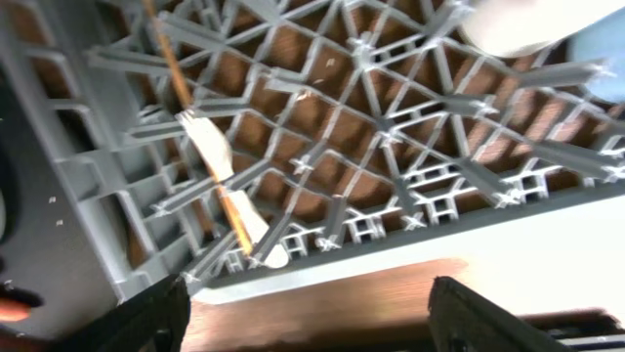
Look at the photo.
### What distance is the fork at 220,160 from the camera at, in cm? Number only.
26.4

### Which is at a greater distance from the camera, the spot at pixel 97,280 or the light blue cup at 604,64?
spot at pixel 97,280

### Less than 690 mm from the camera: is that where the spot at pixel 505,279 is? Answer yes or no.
Yes.

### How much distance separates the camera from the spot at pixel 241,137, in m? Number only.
0.290

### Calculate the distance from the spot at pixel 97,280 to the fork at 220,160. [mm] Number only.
240

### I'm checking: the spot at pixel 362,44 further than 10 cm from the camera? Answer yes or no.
Yes.

